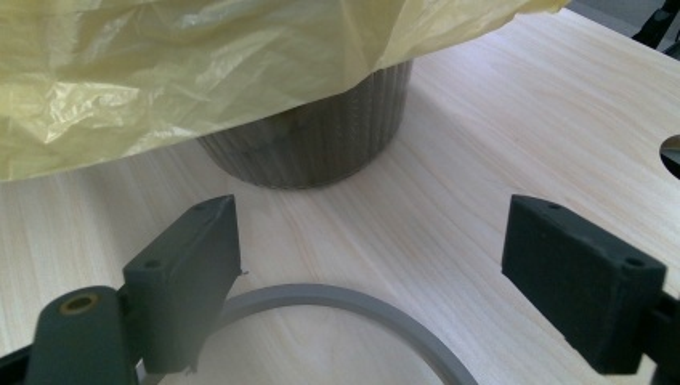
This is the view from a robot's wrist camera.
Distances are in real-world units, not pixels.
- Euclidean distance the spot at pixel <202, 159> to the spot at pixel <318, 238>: 11.8 centimetres
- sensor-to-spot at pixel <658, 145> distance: 24.6 centimetres
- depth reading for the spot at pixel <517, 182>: 24.0 centimetres
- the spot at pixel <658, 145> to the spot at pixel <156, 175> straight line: 37.1 centimetres
